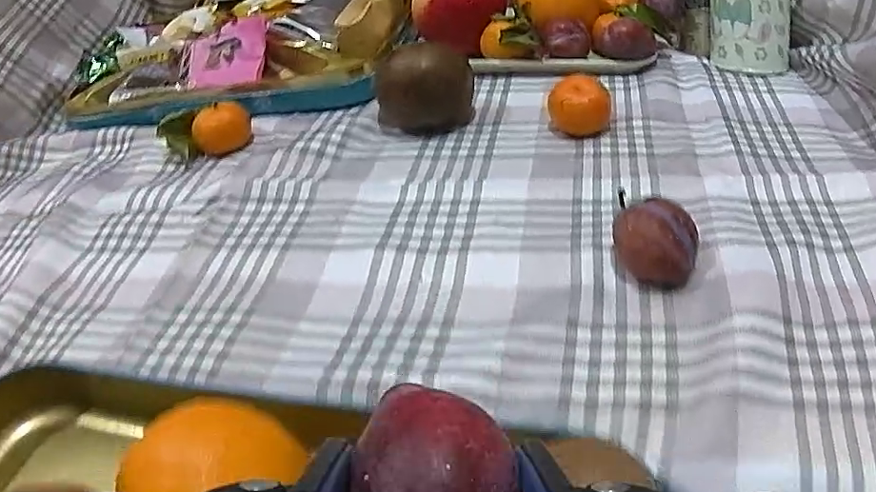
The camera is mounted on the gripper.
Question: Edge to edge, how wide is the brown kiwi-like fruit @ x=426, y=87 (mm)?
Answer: I'd say 64 mm.

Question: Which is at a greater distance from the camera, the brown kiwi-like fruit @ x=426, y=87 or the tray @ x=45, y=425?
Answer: The brown kiwi-like fruit lies farther out.

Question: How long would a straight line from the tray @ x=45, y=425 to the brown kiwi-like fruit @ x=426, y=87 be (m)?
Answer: I get 0.303 m.

